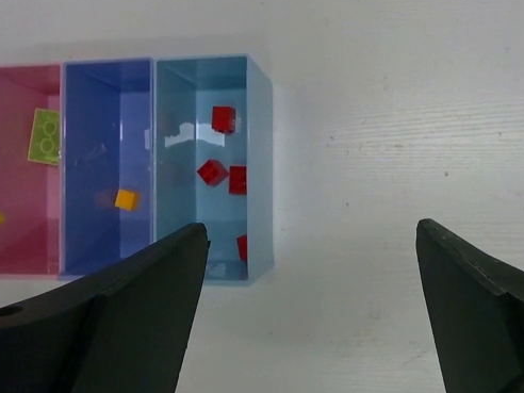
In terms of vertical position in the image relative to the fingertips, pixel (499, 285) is further down.
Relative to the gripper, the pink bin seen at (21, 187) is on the left.
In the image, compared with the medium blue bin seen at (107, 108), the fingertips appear lower.
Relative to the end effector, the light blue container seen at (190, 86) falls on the left.
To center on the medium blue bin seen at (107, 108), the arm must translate left.
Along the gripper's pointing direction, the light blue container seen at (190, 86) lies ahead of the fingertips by 21.3 cm.
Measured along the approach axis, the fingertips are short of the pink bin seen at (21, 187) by 14.6 cm.
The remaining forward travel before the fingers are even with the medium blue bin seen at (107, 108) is 20.1 cm.
